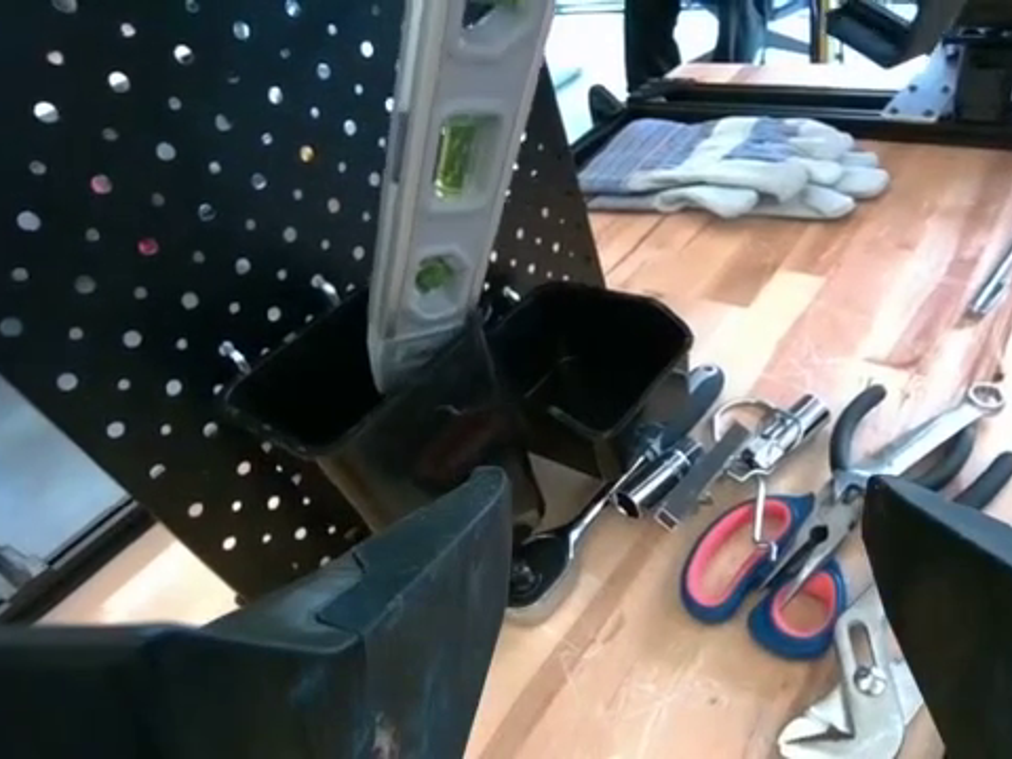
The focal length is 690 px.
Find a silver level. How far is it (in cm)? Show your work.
Position in the image: (439, 211)
Endpoints: (384, 184), (505, 201)
Size in the image = sqrt((505 - 384)^2 + (201 - 184)^2) = 122 px
Physical size ≈ 4.5 cm
Depth = focal length * physical size / size in the image = 690 * 4.5 / 122 = 25.5 cm
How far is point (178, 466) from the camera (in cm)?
29.0
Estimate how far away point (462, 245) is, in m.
0.259
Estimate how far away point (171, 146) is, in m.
0.263
